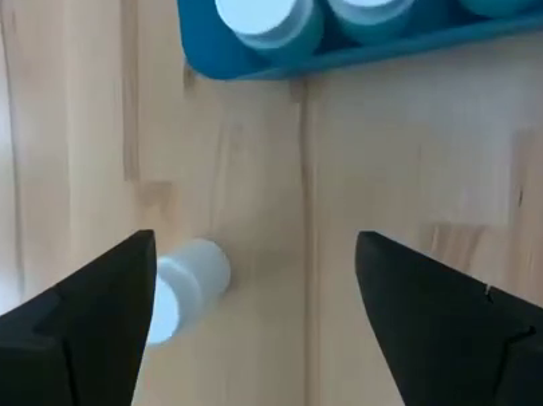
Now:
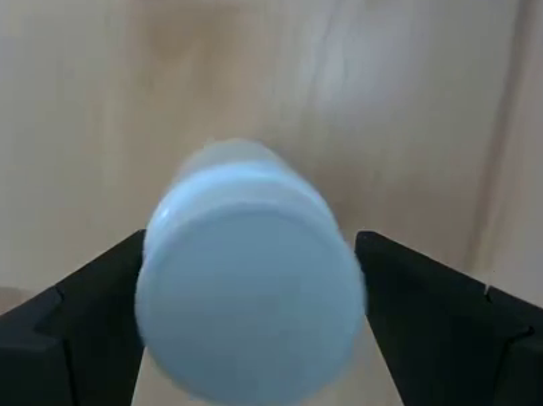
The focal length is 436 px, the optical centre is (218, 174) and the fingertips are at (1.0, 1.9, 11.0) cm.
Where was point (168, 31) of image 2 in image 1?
[145, 195]
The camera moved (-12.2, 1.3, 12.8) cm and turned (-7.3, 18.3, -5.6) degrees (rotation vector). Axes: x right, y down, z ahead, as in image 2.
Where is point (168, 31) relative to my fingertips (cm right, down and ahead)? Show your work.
Match in image 1: (145, 195)
Lens distortion: small
With the camera's turn undone = (145, 195) rotated by (7.3, -18.3, 5.6) degrees = (-11, 123)
Disparity in x = -11 - 168 = -179 px
Pixels from centre = -11 - 218 = -229 px
Depth = (focal length × move right - pixels from centre × move ahead) / disparity = (436 × (-12.2) - (-229) × 12.8) / (-179) = (-5319.2 - (-2931.2)) / (-179) = -2388 / (-179) = 13.3 cm
Right of the camera = (x - centre x) × depth / focal length = (168 - 218) × 13.3 / 436 = -1.5 cm
Down from the camera = (y - centre y) × depth / focal length = (31 - 174) × 13.3 / 436 = -4.4 cm
From the fingertips = (right, down, depth) - fingertips = (-1.5, -4.4, 13.3) - (1.0, 1.9, 11.0) = (-2.5, -6.3, 2.3) cm
Would closing now pinch that exact spot? no
